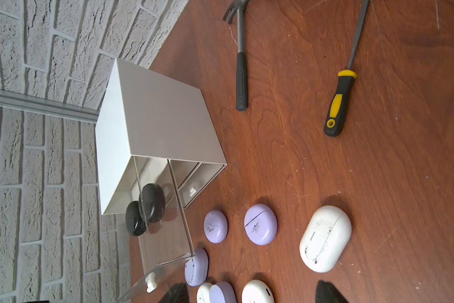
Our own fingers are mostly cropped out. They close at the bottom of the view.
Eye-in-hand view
**Relative to the gripper, how far over to the left or right is the white case at pixel (324, 239)? No need to be exact.**
7 cm right.

**The white case at pixel (324, 239): how far in front of the fingers, along the direction the hand points? No need to be exact.**
Roughly 9 cm.

